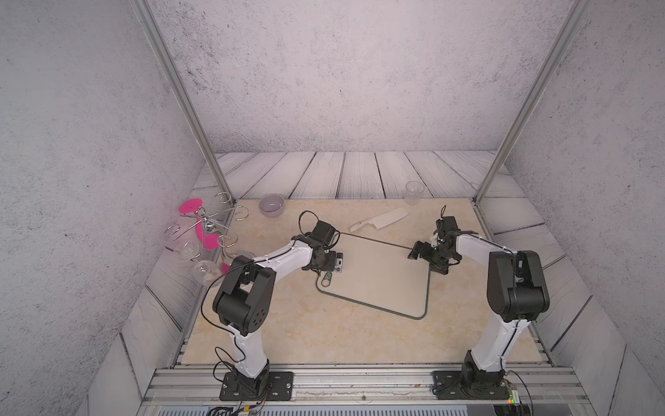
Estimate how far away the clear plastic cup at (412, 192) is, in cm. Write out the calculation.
Opposite edges: (408, 203), (417, 180)
Physical span ≈ 11.4 cm
Span in the image = sqrt((417 - 408)^2 + (203 - 180)^2) = 25 px
Focal length ≈ 260 px
Depth = focal length * physical span / span in the image = 260 * 11.4 / 25 = 118.6 cm
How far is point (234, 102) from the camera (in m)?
0.930
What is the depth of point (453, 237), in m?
0.742
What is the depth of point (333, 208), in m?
1.220
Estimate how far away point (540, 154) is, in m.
0.890
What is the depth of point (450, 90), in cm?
89.7
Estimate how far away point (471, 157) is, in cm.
110.6
